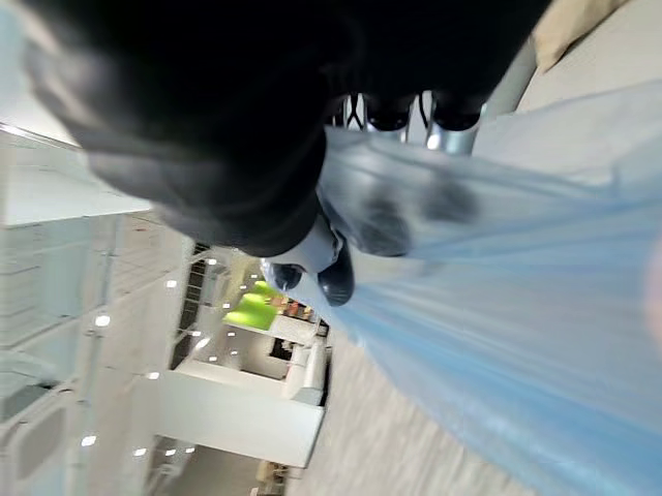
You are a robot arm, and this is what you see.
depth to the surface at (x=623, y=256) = 19.1 cm
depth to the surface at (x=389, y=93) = 8.2 cm
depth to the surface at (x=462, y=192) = 12.1 cm
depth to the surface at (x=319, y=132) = 6.8 cm
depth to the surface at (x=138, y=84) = 4.6 cm
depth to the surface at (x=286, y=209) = 7.4 cm
